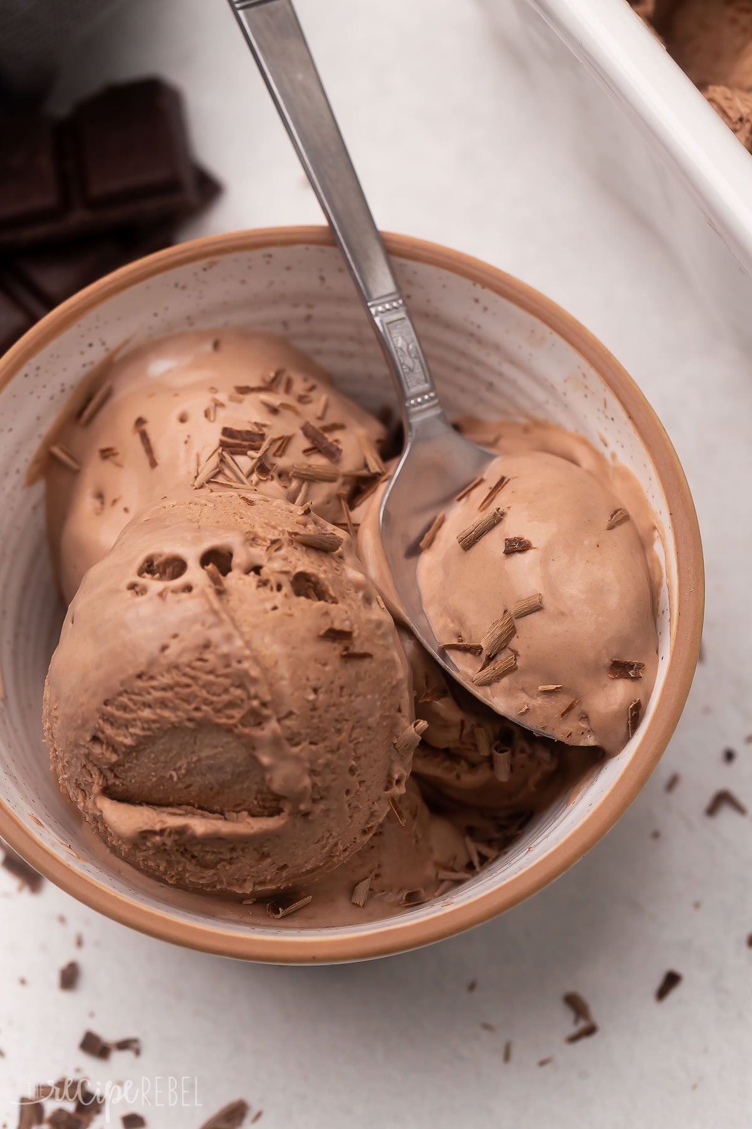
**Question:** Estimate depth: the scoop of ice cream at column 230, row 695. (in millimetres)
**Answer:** Depth: 222 mm.

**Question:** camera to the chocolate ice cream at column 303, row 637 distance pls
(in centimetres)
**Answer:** The camera is 22.8 cm from the chocolate ice cream at column 303, row 637.

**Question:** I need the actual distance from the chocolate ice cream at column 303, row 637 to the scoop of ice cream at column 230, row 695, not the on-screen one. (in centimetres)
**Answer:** That's roughly 1.5 cm.

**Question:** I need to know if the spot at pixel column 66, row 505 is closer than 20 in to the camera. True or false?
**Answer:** true

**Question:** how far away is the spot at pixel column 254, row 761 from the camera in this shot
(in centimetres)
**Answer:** Depth: 22.5 cm.

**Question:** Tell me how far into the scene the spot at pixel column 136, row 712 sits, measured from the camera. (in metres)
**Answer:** It's roughly 0.226 m from the lens.

